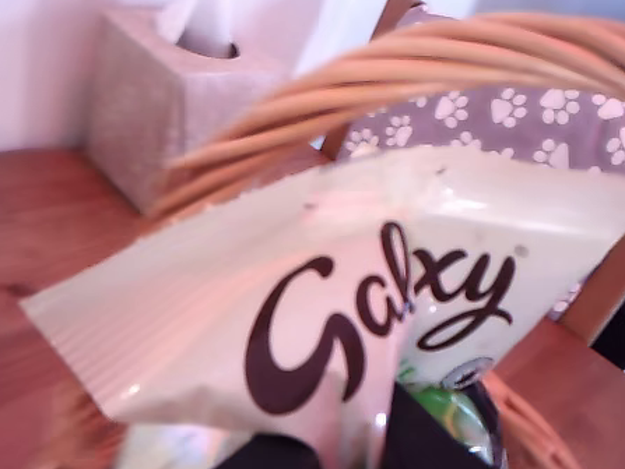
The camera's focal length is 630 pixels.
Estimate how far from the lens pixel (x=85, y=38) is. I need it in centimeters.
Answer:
~50.0 cm
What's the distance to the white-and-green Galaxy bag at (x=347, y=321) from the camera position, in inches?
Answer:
~3.5 in
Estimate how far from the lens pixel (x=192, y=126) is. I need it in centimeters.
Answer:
~44.4 cm
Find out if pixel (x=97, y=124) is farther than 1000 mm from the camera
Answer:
no
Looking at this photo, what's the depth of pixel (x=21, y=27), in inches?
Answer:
~18.2 in
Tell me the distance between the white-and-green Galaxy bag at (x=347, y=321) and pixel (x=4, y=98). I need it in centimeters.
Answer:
~47.4 cm
